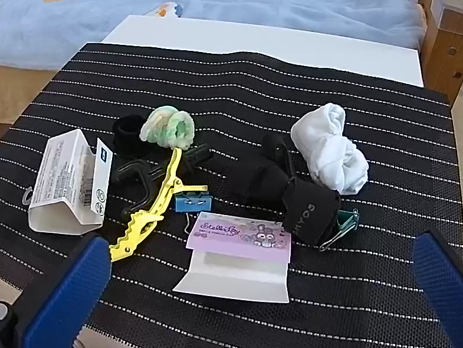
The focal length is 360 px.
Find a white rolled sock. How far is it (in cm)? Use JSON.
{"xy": [332, 149], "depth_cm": 24.8}
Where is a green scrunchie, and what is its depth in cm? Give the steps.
Pixel: (167, 126)
Opposite edges: (146, 120), (194, 135)
Apparent span = √((194 − 146)² + (135 − 120)²) = 50 px
Actual span ≈ 4.1 cm
Distance from the camera = focal length × actual span / apparent span = 360 × 4.1 / 50 = 29.5 cm
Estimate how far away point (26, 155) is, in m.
0.294
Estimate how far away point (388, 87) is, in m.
0.351
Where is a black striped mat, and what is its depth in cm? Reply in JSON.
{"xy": [378, 318], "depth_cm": 19.6}
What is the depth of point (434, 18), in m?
0.406
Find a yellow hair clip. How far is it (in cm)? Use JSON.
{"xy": [150, 215], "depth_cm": 23.4}
